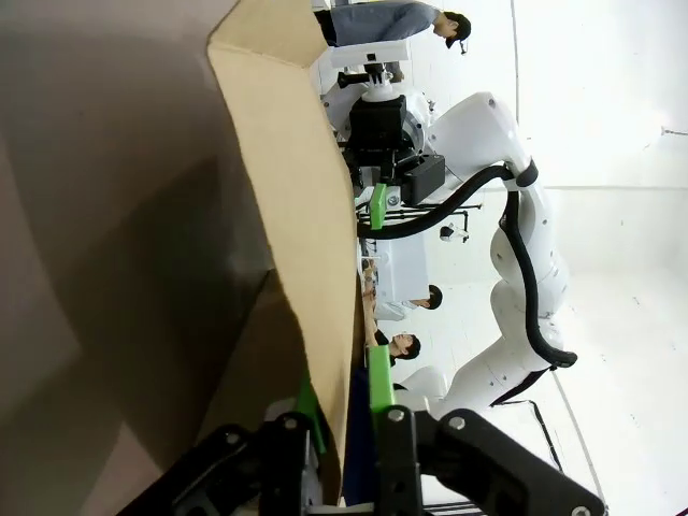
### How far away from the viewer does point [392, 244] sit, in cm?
~257 cm

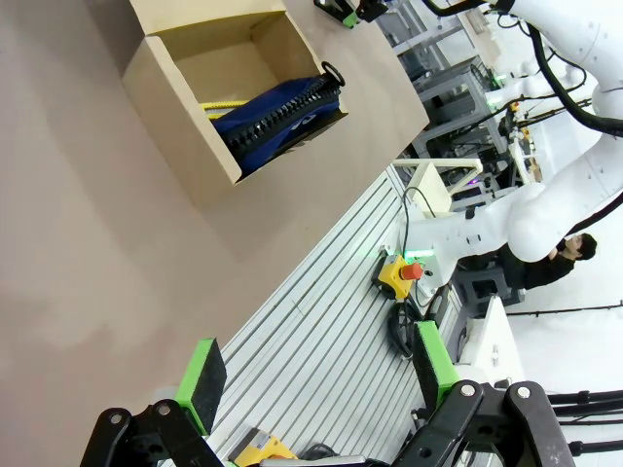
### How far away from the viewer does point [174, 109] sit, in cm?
~31 cm

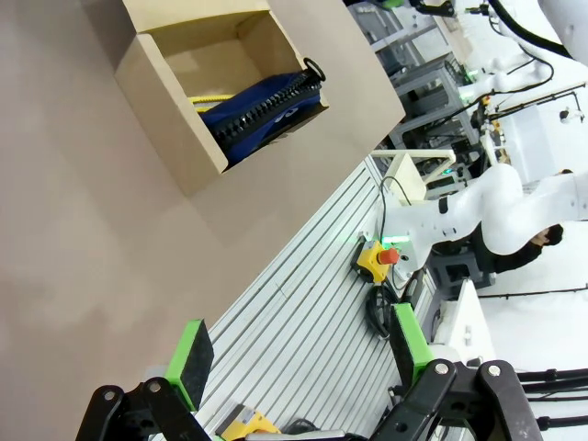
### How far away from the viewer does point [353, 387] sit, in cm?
~74 cm

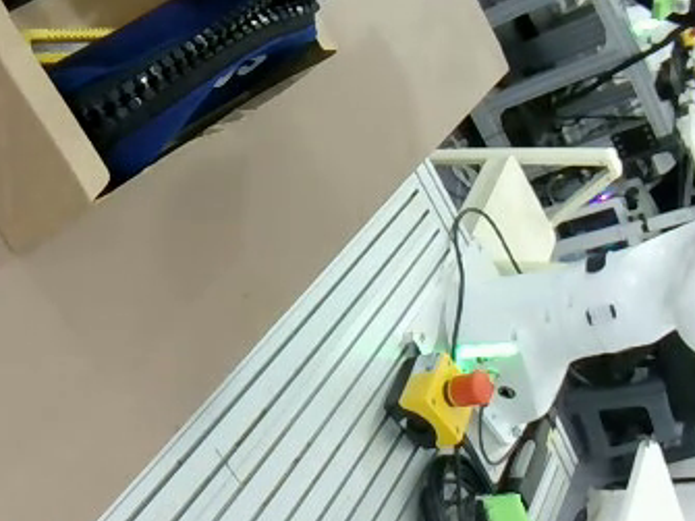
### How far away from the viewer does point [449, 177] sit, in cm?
~150 cm

